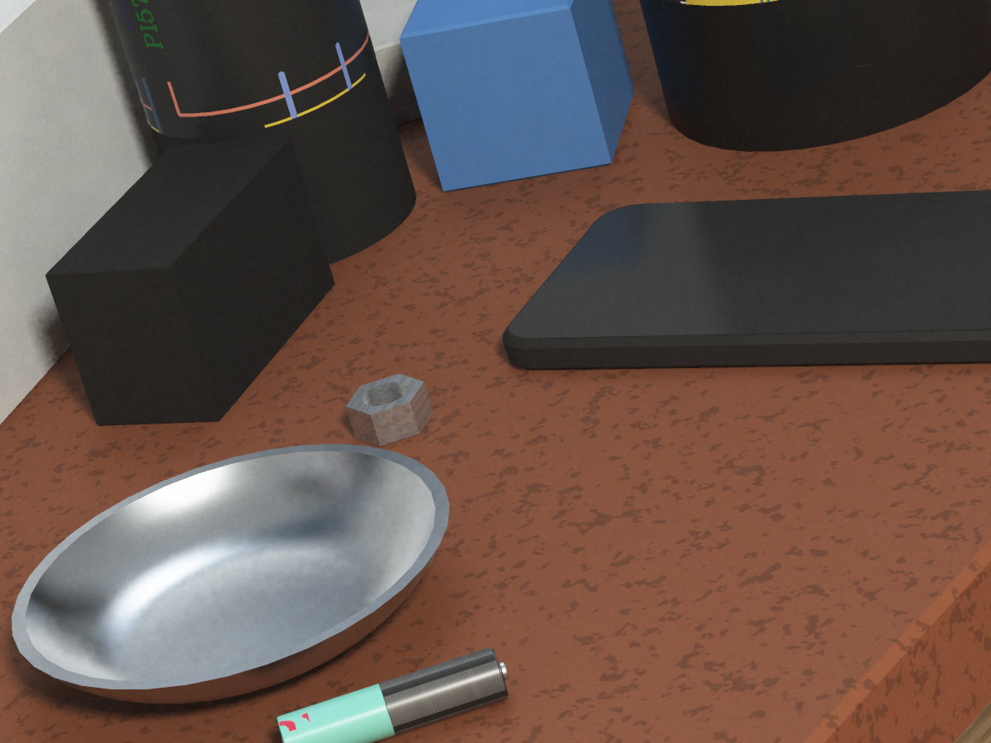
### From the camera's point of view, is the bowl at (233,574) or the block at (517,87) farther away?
block

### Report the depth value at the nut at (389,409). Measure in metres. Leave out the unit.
0.809

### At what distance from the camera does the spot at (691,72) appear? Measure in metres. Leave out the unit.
0.905

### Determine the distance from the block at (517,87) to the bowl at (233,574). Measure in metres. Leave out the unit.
0.194

